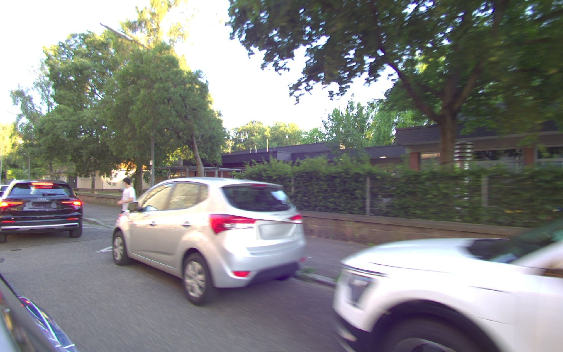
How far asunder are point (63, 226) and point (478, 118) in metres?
11.7

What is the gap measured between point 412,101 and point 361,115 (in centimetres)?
4131

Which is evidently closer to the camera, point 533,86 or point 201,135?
point 533,86

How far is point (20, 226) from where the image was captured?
6.80m

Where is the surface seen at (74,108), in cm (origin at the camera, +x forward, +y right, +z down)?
(2306, -1600, -507)

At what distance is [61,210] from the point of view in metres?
7.34

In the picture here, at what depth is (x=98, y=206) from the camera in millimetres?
18336

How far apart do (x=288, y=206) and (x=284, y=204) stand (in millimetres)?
102

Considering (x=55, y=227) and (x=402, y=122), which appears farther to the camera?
(x=402, y=122)

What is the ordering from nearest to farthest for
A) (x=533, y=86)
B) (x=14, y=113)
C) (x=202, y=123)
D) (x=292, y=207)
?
1. (x=292, y=207)
2. (x=533, y=86)
3. (x=202, y=123)
4. (x=14, y=113)

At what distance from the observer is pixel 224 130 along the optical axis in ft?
56.6

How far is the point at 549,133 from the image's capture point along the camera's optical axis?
1063 cm

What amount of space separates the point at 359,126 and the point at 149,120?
46.5 m

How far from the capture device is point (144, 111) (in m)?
12.3

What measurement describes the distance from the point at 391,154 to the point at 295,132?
172 ft

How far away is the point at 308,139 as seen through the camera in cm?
6417

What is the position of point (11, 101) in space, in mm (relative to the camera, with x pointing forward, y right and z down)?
(32106, -29133, -7788)

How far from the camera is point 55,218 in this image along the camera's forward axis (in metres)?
7.20

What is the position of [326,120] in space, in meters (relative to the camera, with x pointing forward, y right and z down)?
(51.81, 8.77, -9.42)

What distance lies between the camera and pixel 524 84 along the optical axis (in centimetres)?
635

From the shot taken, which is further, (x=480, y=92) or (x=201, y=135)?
(x=201, y=135)

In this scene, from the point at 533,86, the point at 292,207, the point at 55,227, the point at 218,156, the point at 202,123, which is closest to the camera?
the point at 292,207

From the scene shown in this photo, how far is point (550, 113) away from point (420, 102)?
95.8 inches
